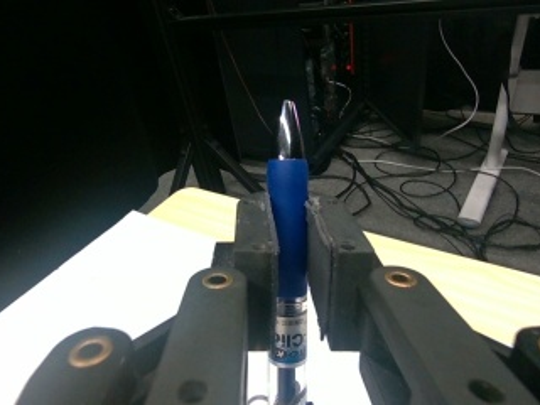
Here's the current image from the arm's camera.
[INFO] depth to the point at (x=228, y=284): 70 mm
[INFO] nearer the camera, the point at (x=417, y=334) or the point at (x=394, y=70): the point at (x=417, y=334)
[INFO] the point at (x=469, y=363) depth from viewpoint: 52 mm
[INFO] viewer distance to the point at (x=333, y=186): 1577 mm
[INFO] the point at (x=299, y=319) or the point at (x=53, y=291) in front: the point at (x=299, y=319)
[INFO] estimated 3D distance, the point at (x=333, y=186) to the point at (x=53, y=291): 1300 mm
[INFO] the point at (x=299, y=319) / the point at (x=228, y=284) distance: 47 mm
